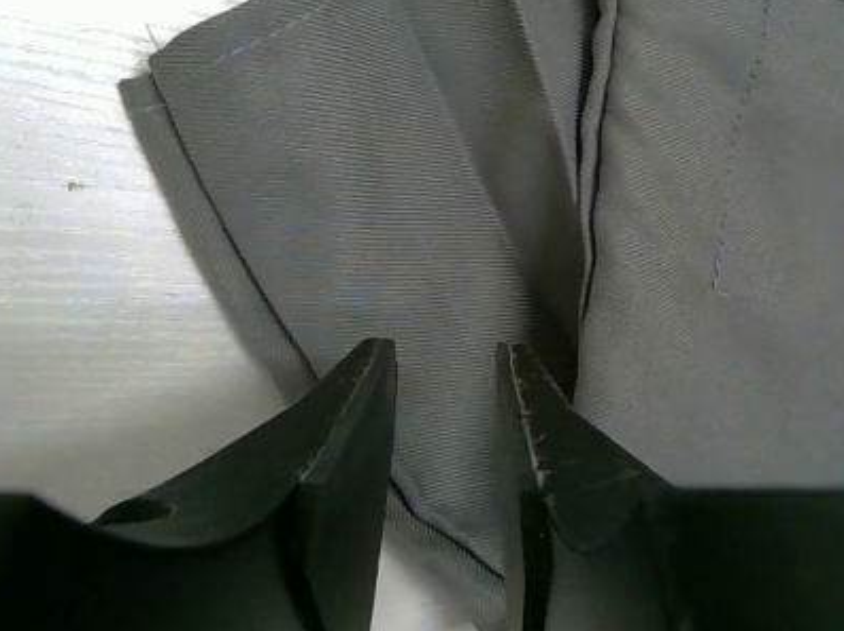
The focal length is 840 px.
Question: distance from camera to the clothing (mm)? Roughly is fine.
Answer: 213

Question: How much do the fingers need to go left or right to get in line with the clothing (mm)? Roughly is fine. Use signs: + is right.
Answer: 88

